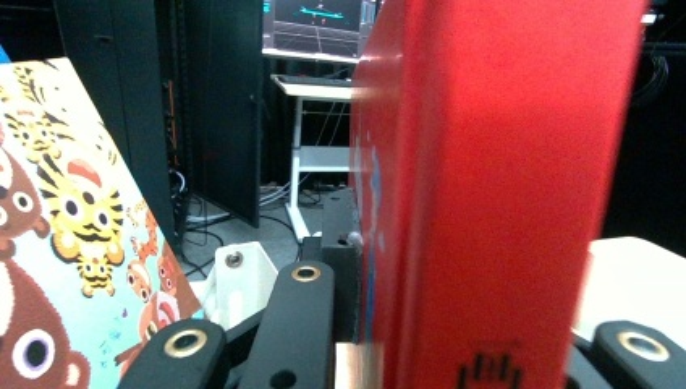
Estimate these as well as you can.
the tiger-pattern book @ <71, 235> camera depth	0.4 feet
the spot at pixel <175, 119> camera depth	5.5 feet
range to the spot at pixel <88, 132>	0.4 feet
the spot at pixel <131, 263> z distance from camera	0.5 feet
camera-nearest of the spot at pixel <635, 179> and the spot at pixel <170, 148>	the spot at pixel <635, 179>
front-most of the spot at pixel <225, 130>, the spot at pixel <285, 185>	the spot at pixel <225, 130>
